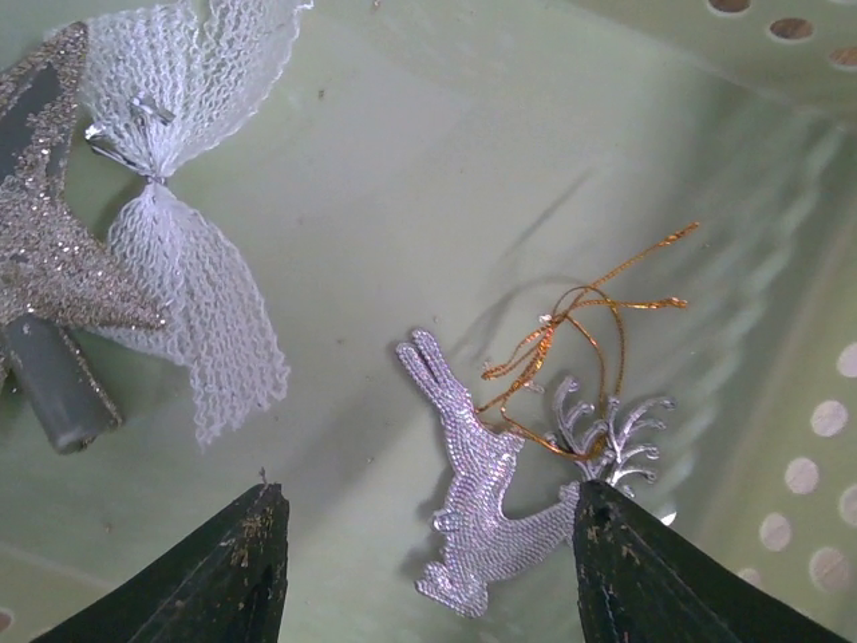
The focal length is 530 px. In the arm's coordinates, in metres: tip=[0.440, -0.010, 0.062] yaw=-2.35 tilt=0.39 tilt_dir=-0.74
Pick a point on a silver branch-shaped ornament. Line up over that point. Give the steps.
Silver branch-shaped ornament: at (489, 548)
Going straight down, the gripper lands at: (433, 444)
Offset right in the image ≈ 0.015 m
Offset up in the image ≈ -0.029 m
Image right, in the arm's axes = (cos(yaw), sin(yaw)) = (cos(-2.35), sin(-2.35)) = (-0.703, -0.711)
Image up, in the arm's axes = (-sin(yaw), cos(yaw)) = (0.711, -0.703)
Move = offset right × image right + offset up × image up = 0.015 × (-0.703, -0.711) + (-0.029) × (0.711, -0.703) = (-0.031, 0.010) m
Target = tip + move = (0.440, -0.010) + (-0.031, 0.010) = (0.409, 0.000) m
Length of the move = √((-0.031)² + 0.010²) = 0.033 m
Lined up before moving (within 0.02 m)? 0.033 ≥ 0.02, so no
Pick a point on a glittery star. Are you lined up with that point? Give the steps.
Glittery star: at (60, 277)
Going straight down, the gripper lands at: (433, 444)
Offset right in the image ≈ -0.087 m
Offset up in the image ≈ 0.045 m
Image right, in the arm's axes = (cos(yaw), sin(yaw)) = (cos(-2.35), sin(-2.35)) = (-0.703, -0.711)
Image up, in the arm's axes = (-sin(yaw), cos(yaw)) = (0.711, -0.703)
Move = offset right × image right + offset up × image up = -0.087 × (-0.703, -0.711) + 0.045 × (0.711, -0.703) = (0.093, 0.030) m
Target = tip + move = (0.440, -0.010) + (0.093, 0.030) = (0.533, 0.020) m
Length of the move = √(0.093² + 0.030²) = 0.098 m
Lined up (within 0.02 m)? 0.098 ≥ 0.02, so no
